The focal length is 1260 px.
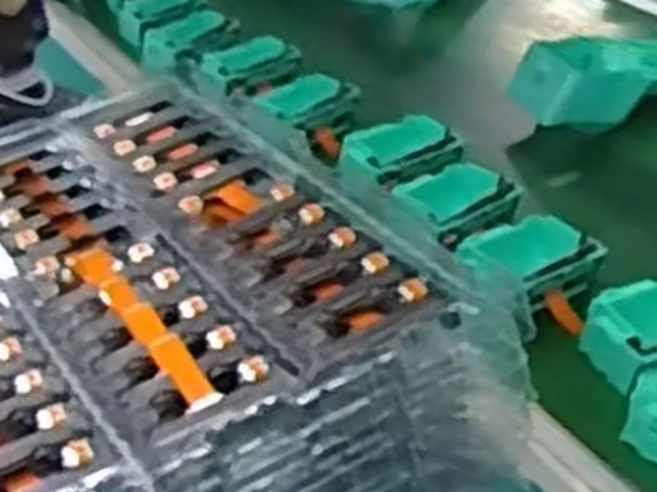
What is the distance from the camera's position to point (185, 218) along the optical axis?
0.679 metres

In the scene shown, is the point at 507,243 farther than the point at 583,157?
No

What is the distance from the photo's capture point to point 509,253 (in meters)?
0.795

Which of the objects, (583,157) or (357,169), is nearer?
(357,169)

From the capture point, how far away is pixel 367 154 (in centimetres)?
91.5

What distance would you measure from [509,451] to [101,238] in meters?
0.244

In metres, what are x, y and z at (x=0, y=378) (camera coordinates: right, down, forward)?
(-0.150, 0.061, 0.574)

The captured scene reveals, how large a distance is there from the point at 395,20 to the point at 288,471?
2.466 ft

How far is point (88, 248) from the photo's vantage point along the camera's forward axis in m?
0.669

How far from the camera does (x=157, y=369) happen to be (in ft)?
1.846

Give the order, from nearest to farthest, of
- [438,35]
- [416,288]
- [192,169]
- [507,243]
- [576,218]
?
[416,288]
[192,169]
[507,243]
[576,218]
[438,35]

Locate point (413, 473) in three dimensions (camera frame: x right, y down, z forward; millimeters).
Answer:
(40, 107, 584)

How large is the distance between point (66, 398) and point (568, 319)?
1.155 feet

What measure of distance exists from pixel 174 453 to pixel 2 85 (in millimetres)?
594

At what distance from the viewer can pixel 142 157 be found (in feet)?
2.456

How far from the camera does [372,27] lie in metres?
1.221

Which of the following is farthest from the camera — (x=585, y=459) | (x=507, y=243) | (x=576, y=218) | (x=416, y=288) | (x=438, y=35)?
(x=438, y=35)

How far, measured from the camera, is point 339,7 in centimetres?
125.6

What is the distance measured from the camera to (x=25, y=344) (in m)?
0.594

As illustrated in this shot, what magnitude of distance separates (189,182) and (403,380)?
0.712 feet

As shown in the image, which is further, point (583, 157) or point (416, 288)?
point (583, 157)

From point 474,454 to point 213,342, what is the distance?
14.1 centimetres

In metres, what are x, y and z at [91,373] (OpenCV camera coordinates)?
(-0.107, 0.058, 0.566)
